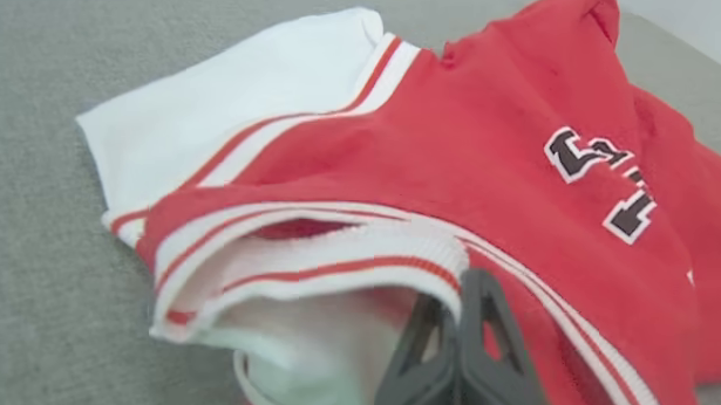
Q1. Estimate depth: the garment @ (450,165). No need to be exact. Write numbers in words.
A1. one hundred eighty-seven millimetres

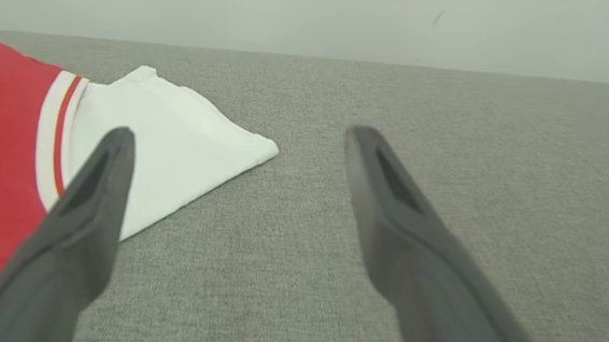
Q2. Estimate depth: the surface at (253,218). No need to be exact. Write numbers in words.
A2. two hundred sixty-six millimetres

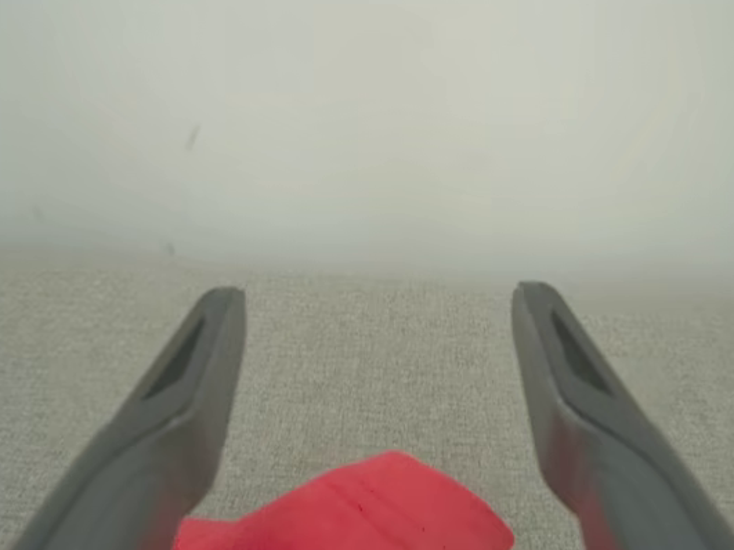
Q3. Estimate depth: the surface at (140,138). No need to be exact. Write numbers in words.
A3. four hundred forty-six millimetres

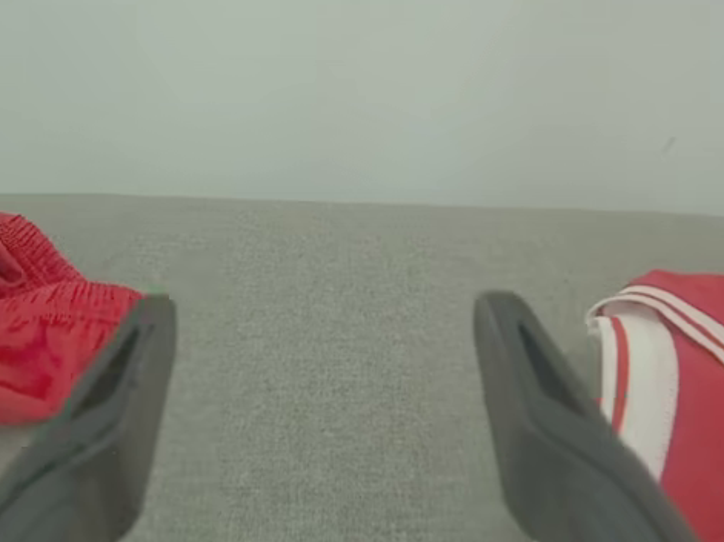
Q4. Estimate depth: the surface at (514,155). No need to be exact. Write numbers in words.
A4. six hundred thirty-five millimetres

